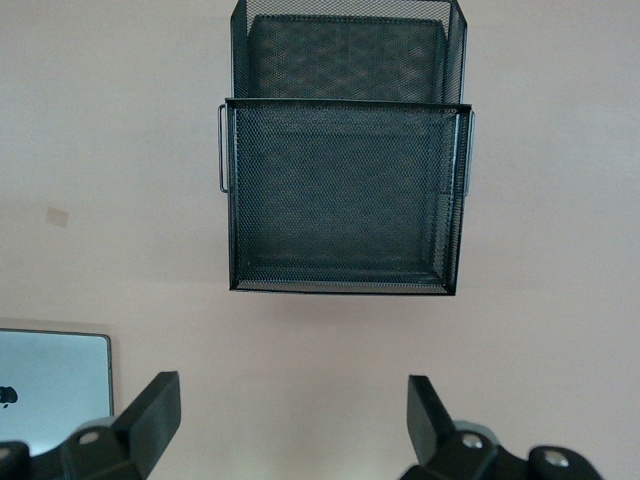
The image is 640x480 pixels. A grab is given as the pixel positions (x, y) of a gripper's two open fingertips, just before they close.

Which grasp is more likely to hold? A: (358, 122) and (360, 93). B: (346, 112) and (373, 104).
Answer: A

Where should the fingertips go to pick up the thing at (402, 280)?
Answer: [[317, 298], [327, 266]]

